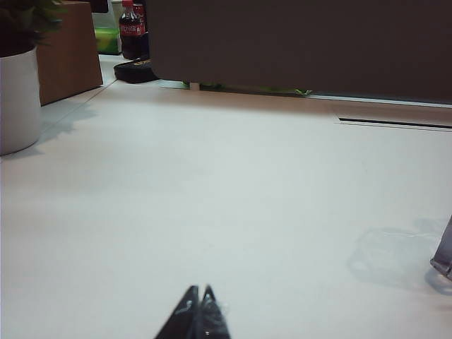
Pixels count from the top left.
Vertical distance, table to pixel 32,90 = 8.4 centimetres
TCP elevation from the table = 15.1 centimetres
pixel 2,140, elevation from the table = 2.6 centimetres
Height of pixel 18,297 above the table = 0.0 centimetres
